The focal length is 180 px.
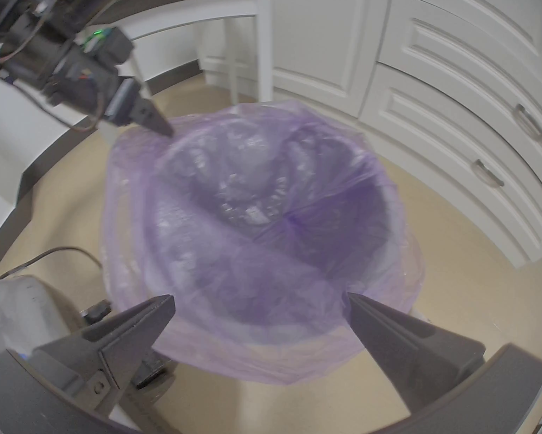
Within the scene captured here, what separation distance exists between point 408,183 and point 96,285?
33.59 inches

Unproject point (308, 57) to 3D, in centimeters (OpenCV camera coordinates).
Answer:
(12.1, -46.7, 42.1)

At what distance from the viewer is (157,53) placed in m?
0.628

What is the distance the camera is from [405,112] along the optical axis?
0.374m

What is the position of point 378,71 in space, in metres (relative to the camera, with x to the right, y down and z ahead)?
(0.280, -0.356, 0.340)

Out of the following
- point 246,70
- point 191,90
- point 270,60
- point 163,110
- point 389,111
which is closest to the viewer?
point 270,60

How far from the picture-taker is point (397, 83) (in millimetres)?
332

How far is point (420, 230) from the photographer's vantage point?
401 mm

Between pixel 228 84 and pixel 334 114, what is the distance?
0.529 metres

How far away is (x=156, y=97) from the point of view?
2.413 ft

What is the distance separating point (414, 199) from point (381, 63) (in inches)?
14.55

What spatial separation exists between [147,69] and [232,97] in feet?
1.932

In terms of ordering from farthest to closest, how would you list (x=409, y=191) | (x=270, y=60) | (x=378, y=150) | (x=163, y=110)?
(x=163, y=110), (x=378, y=150), (x=409, y=191), (x=270, y=60)

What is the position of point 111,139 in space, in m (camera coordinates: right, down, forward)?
(-0.315, -0.152, 0.263)

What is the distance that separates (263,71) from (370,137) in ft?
1.303

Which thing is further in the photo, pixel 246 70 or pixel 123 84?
pixel 246 70

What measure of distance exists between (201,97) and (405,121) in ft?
2.653

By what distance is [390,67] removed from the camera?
0.314 m

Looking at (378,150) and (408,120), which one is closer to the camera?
(408,120)

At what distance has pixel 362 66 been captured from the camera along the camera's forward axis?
35.7cm

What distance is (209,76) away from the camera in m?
0.732

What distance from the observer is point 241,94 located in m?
0.702

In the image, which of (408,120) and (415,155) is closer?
(408,120)
